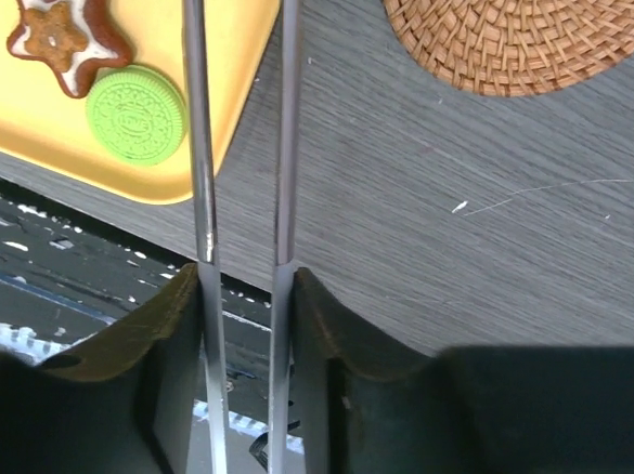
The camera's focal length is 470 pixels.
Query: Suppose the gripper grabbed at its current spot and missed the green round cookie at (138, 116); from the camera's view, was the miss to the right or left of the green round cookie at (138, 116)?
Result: right
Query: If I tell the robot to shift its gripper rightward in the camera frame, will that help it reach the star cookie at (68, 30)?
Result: no
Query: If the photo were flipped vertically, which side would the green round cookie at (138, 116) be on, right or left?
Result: left
